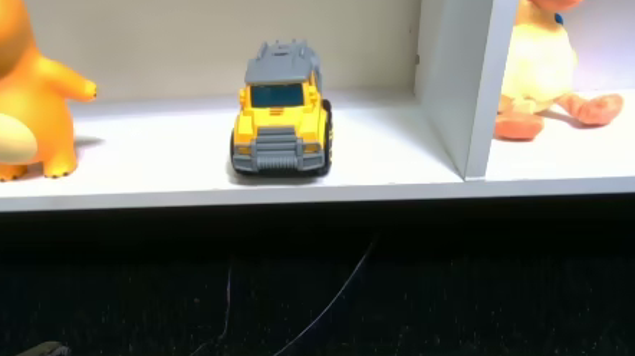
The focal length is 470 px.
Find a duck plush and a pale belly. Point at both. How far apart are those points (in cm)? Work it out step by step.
Duck plush: at (536, 88), depth ≈ 32.0 cm
Pale belly: at (3, 137), depth ≈ 30.5 cm
Difference across the image ≈ 36.2 cm
Depth difference = 32.0 - 30.5 = 1.5 cm
Total distance = √(difference across the image² + depth difference²) = √(36.2² + 1.5²) = 36.2 cm
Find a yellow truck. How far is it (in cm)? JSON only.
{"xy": [285, 131], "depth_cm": 26.9}
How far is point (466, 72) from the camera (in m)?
0.27
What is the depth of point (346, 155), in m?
0.32
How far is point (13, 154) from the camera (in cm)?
31.3
